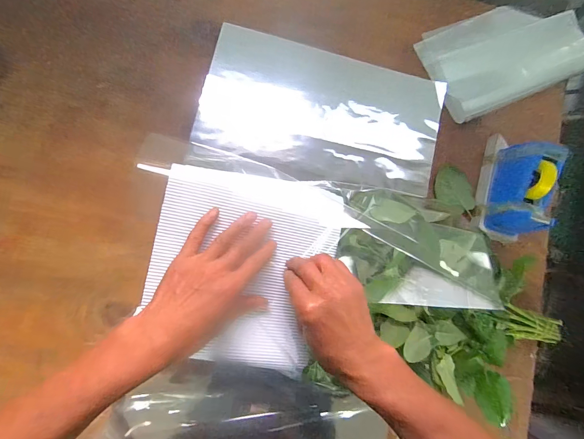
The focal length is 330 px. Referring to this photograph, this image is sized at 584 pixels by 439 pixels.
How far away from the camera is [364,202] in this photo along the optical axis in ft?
1.417

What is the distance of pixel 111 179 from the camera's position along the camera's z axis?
53.5cm

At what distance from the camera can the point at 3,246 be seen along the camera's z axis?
518mm

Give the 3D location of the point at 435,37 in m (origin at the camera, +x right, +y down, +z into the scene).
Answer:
(0.268, -0.338, 0.609)

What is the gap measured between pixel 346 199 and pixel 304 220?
0.066 m

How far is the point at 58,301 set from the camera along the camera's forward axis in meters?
0.513

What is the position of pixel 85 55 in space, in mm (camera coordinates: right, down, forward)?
(-349, -277, 572)

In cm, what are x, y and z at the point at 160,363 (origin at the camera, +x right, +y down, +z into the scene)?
(-11.4, 12.5, 28.9)

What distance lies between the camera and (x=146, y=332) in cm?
29.4

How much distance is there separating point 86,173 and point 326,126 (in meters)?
0.403

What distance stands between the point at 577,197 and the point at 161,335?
109.2cm

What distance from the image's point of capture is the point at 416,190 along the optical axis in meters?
0.567

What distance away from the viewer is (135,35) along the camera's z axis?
1.914 feet

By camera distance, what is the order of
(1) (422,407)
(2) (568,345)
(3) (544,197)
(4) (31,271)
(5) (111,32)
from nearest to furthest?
(1) (422,407)
(3) (544,197)
(4) (31,271)
(5) (111,32)
(2) (568,345)

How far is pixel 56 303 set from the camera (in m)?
0.513

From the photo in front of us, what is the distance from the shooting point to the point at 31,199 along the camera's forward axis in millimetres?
532

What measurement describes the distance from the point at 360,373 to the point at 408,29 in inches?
22.98

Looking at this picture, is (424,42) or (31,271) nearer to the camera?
(31,271)

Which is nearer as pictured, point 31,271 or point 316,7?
point 31,271

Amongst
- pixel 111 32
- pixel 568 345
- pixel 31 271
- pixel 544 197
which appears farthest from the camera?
pixel 568 345

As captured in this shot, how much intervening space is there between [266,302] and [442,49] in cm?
55.6

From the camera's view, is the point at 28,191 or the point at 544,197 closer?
the point at 544,197

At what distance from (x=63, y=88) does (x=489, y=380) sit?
79.6cm
